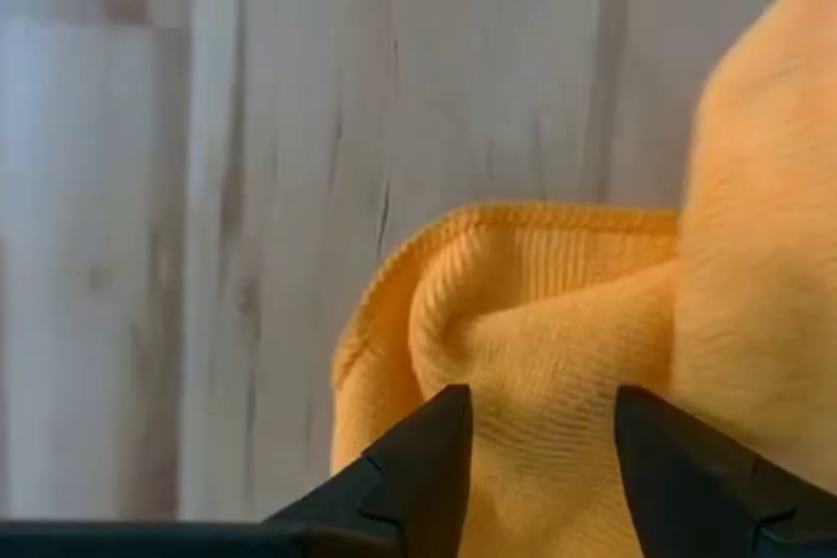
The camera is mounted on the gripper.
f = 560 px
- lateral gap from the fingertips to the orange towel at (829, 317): right by 4 cm
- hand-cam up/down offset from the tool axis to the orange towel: up by 3 cm
